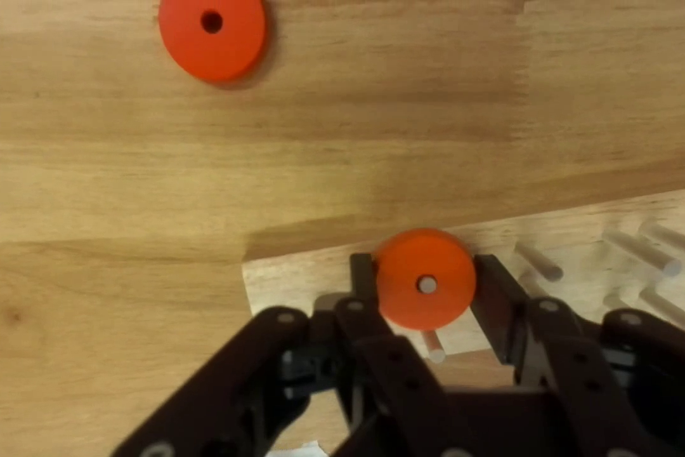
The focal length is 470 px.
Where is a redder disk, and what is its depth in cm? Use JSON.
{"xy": [215, 53], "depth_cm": 15.6}
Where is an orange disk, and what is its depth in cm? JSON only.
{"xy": [422, 308], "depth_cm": 15.8}
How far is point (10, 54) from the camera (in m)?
0.164
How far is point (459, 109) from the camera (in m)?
0.172
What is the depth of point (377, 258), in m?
0.159
